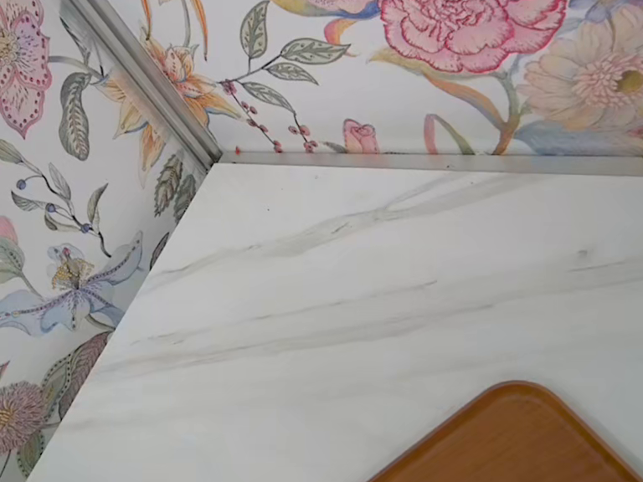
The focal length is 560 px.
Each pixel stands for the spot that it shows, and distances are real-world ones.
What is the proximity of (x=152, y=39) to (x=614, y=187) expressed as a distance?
0.556 m

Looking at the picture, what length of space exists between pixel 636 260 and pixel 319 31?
0.347 m

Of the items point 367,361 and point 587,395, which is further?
point 367,361

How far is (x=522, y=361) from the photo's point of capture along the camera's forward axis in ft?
1.538

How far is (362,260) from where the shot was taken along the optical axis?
1.976ft

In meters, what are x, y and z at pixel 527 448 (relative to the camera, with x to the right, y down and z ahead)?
(0.143, 0.140, 0.424)

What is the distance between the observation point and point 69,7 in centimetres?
70.6

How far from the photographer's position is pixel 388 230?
1.998 ft

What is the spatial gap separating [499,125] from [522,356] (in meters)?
0.223

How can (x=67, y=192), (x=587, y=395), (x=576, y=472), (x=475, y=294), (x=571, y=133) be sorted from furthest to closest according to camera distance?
1. (x=67, y=192)
2. (x=571, y=133)
3. (x=475, y=294)
4. (x=587, y=395)
5. (x=576, y=472)

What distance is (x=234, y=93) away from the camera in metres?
0.751

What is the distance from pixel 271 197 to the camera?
73.5 cm

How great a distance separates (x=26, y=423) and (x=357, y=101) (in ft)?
1.914

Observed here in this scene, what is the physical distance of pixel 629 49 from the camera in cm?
47.7

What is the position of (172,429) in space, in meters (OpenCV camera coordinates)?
(-0.164, 0.191, 0.582)

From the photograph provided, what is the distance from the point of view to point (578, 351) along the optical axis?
455mm

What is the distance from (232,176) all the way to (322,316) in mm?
302

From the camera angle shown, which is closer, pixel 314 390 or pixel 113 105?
pixel 314 390

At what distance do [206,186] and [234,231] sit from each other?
0.126 meters

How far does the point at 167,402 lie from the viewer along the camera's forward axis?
1.997 ft

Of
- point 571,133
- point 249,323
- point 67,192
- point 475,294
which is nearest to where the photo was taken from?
point 475,294

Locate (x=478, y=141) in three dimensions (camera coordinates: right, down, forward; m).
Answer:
(0.154, -0.094, 0.619)

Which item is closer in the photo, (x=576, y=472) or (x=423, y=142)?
(x=576, y=472)
